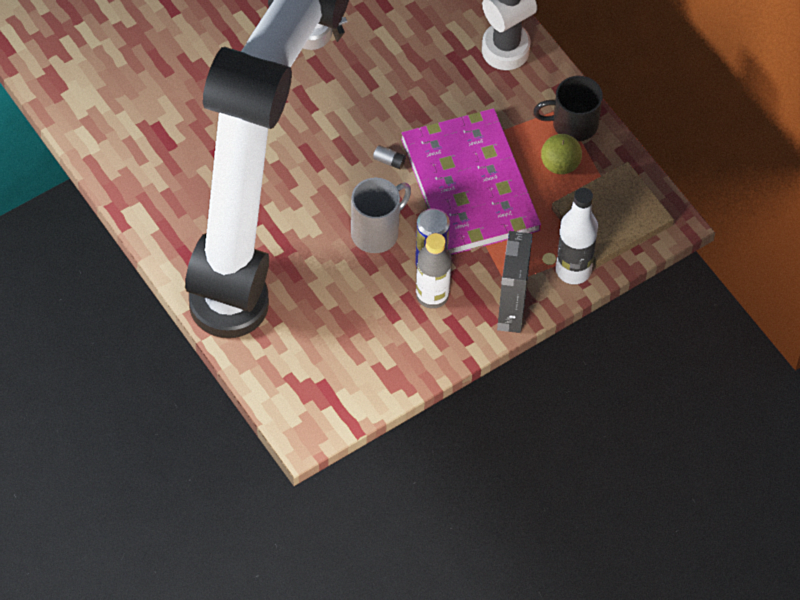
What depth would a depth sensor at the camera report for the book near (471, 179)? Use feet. That's 17.6 feet.
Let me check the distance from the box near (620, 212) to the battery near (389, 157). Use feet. That's roughly 1.3 feet.
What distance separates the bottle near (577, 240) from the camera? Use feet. Estimated at 17.0 feet.
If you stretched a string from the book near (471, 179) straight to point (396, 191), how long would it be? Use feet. Approximately 0.6 feet.
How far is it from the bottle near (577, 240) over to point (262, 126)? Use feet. About 2.0 feet.
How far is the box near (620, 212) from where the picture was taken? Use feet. I'd estimate 17.5 feet.
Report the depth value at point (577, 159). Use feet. The camera is 17.6 feet from point (577, 159).
